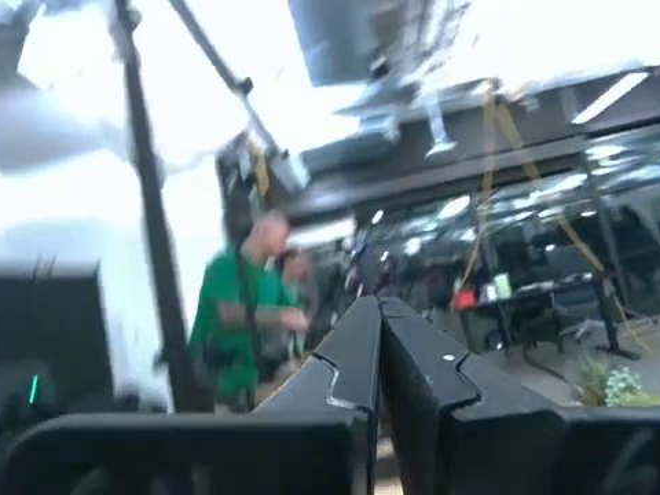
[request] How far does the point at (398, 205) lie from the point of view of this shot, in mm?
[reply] about 5018 mm
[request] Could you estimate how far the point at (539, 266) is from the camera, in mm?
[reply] about 4711 mm
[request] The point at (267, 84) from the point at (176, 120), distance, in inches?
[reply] about 32.7 in
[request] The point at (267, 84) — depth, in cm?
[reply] about 389.6 cm
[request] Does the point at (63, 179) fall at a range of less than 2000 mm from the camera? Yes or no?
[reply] no
